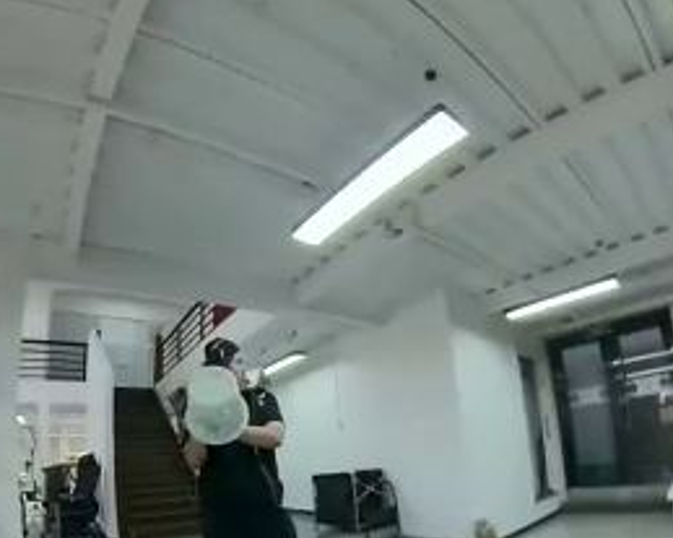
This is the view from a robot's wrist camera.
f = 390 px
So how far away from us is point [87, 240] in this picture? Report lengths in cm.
290.6 cm
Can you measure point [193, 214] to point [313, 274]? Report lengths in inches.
50.3 in
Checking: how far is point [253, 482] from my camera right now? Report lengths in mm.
1634 mm
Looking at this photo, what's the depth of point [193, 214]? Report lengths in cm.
285.5 cm
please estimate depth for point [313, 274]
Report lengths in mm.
3751 mm
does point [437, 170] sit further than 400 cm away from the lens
no
